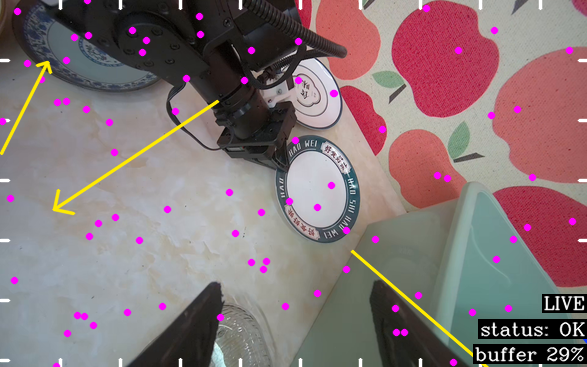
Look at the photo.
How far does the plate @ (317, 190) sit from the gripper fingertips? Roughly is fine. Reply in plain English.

It measures 29 cm.

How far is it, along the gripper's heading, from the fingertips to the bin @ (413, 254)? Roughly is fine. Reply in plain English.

Something like 12 cm.

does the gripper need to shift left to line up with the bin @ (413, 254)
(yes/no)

no

